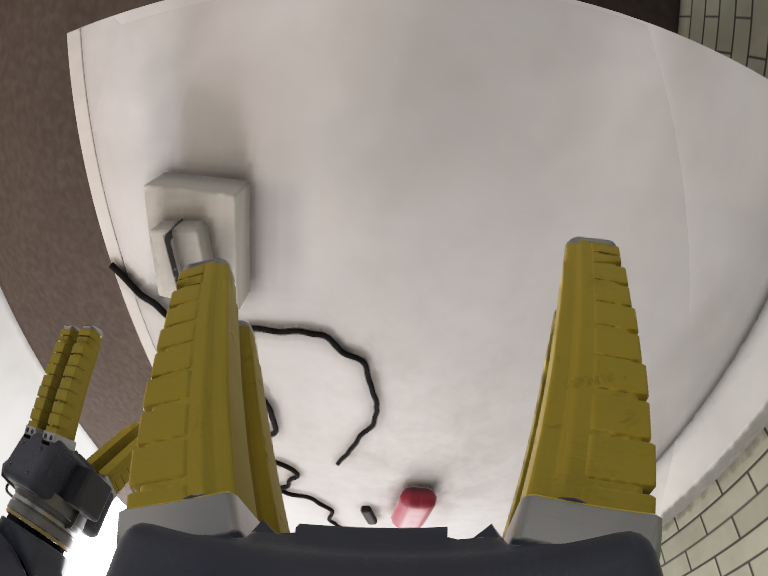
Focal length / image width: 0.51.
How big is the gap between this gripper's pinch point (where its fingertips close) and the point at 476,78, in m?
0.341

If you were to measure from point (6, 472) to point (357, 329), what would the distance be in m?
0.484

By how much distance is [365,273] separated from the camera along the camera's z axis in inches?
20.61

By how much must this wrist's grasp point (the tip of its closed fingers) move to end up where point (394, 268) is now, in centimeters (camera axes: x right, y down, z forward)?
(0.9, -2.8, 37.0)

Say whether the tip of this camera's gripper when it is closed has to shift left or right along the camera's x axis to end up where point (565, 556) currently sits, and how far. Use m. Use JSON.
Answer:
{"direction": "right", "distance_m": 0.020}

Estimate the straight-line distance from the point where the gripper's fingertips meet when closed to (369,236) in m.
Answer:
0.353

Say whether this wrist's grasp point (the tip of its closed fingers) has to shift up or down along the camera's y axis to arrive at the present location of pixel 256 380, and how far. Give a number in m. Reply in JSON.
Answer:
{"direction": "down", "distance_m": 0.030}

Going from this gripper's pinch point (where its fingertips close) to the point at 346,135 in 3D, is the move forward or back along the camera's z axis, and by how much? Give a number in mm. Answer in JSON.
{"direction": "forward", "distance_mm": 275}

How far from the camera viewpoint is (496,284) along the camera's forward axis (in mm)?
522

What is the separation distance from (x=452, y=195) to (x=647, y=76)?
0.298 m

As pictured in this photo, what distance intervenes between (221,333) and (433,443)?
71.7 centimetres

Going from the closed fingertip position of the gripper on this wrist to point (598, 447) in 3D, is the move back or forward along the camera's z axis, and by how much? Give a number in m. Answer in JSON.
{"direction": "back", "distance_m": 0.088}

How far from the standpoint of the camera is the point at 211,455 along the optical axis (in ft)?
0.219

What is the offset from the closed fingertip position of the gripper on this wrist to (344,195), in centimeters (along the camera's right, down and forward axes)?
(-5.3, -11.5, 31.7)

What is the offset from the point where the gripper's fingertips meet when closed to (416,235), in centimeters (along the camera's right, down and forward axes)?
(3.6, -6.9, 34.2)

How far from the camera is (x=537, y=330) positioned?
1.850ft

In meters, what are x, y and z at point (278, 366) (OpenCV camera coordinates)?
(-0.179, 0.133, 0.633)

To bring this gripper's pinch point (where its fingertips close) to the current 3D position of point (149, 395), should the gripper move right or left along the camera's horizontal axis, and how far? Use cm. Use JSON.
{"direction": "left", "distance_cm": 6.1}

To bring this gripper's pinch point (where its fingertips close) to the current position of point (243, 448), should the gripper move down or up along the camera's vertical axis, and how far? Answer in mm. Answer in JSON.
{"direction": "down", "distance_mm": 33}

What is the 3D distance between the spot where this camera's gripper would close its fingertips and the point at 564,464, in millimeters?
97
